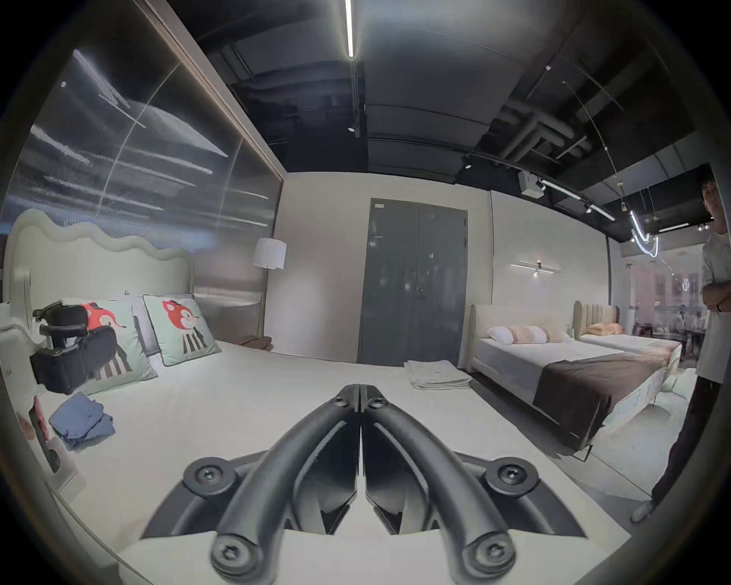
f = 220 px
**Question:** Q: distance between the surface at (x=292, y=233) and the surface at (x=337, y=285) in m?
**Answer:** 1.00 m

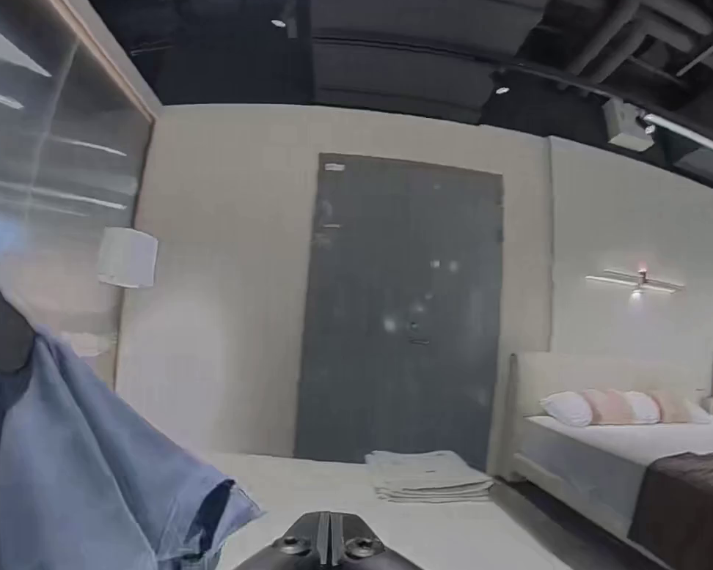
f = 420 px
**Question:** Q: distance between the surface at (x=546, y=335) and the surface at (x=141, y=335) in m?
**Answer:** 3.04 m

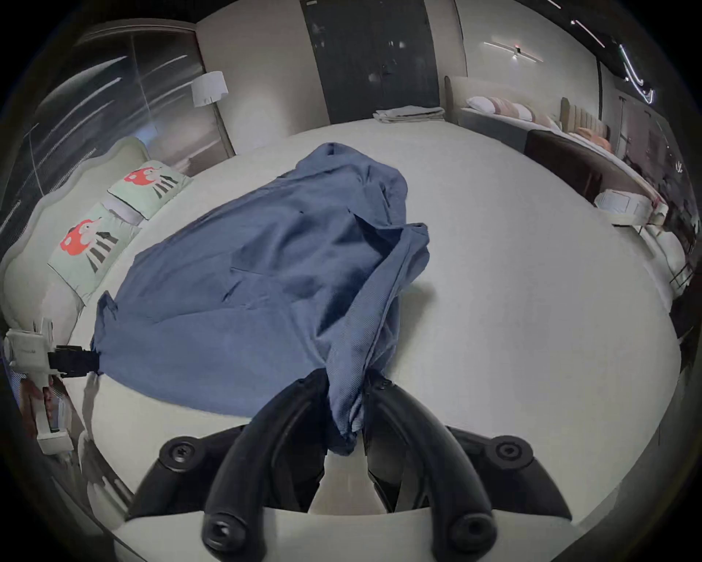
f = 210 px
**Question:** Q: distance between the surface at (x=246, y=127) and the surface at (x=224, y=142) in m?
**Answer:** 0.33 m

